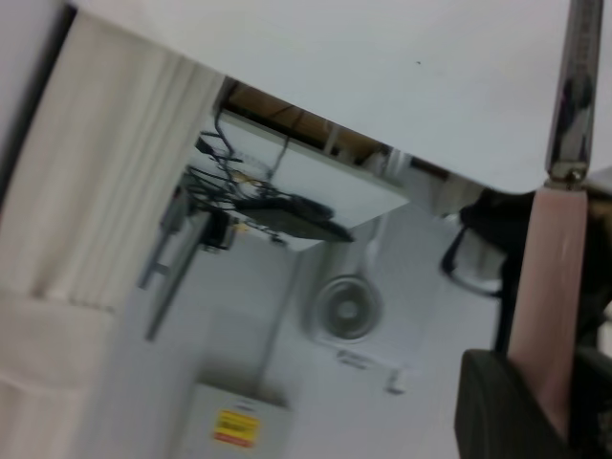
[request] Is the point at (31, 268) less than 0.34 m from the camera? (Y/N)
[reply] N
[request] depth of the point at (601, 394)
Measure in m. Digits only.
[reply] 0.113
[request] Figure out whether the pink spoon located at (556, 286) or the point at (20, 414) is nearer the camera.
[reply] pink spoon located at (556, 286)
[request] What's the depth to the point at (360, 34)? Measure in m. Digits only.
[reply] 0.523
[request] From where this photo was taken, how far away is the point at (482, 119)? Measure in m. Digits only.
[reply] 0.590
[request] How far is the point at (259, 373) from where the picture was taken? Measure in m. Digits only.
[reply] 3.357
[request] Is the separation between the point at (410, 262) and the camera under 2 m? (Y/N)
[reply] N
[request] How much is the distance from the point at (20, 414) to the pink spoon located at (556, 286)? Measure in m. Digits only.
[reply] 0.764
